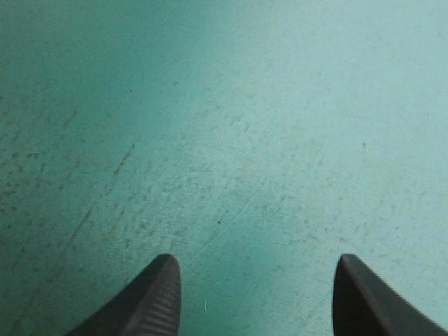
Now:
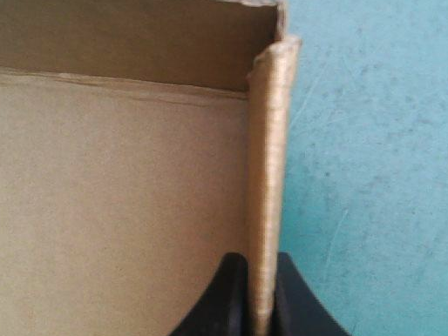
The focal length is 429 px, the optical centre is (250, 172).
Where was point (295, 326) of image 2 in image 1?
on the gripper
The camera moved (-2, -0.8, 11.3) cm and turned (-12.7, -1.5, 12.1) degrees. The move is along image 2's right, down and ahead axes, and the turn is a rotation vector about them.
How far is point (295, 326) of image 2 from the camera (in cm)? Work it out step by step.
Match in image 1: it moves with the camera, so can't triangulate
Estimated depth ~ 8.2 cm
